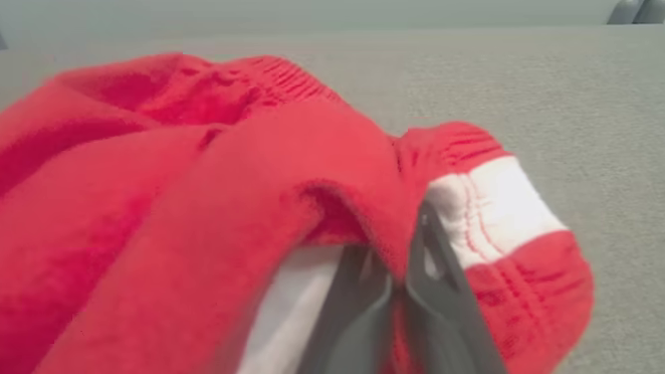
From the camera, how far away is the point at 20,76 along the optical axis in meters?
0.38

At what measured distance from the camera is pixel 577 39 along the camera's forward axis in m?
0.42

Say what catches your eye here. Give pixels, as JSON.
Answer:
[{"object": "white band", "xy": [492, 208]}]

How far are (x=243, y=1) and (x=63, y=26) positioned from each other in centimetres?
23.9

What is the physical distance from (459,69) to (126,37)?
529 mm

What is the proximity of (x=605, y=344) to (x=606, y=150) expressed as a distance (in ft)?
0.48

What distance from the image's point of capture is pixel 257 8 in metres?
0.71

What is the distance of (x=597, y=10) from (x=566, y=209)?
2.125 feet

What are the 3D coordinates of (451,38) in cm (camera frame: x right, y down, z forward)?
(10.3, -12.8, 41.5)

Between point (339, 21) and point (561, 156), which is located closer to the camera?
point (561, 156)

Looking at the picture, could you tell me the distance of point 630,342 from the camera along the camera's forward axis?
0.760 feet

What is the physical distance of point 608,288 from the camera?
0.823 ft

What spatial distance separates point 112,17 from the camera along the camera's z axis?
0.70 m

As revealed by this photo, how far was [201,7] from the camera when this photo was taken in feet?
2.31

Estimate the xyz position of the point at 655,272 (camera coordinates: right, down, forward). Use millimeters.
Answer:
(184, 50, 256)

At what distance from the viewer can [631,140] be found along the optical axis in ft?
1.07

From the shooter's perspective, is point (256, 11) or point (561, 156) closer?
point (561, 156)
